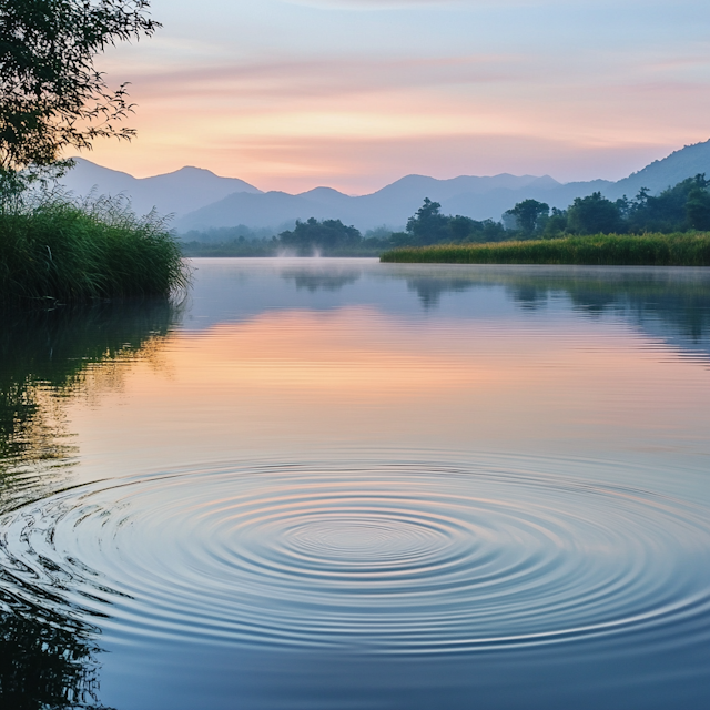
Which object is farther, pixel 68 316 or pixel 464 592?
pixel 68 316

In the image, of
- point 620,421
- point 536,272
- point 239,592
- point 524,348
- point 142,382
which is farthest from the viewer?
point 536,272

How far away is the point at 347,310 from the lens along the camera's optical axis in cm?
2019

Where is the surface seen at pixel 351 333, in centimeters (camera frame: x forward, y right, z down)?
(1453, -6, -31)

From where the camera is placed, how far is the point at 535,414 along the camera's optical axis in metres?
7.43

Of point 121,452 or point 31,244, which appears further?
point 31,244

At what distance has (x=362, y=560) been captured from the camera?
13.0ft

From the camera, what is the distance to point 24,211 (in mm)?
18812

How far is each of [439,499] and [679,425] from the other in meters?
2.89

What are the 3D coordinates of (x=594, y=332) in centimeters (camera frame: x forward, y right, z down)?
(1456, 344, -33)

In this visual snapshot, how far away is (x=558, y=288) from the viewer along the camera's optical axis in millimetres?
28016

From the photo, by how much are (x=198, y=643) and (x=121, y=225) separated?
20.4 metres

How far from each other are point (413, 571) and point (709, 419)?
4170 mm

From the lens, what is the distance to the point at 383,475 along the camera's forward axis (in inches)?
212

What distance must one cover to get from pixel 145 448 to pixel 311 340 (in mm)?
7392

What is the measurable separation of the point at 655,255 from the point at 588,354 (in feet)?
132

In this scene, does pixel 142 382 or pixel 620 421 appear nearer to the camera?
pixel 620 421

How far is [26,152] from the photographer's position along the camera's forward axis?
1855 cm

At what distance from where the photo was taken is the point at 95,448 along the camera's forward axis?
20.1 feet

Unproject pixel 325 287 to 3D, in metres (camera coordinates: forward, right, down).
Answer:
(31.48, -0.91, -2.09)

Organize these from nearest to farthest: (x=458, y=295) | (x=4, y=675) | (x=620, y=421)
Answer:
(x=4, y=675) < (x=620, y=421) < (x=458, y=295)

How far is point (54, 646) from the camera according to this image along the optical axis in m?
3.14

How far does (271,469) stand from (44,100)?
1424 centimetres
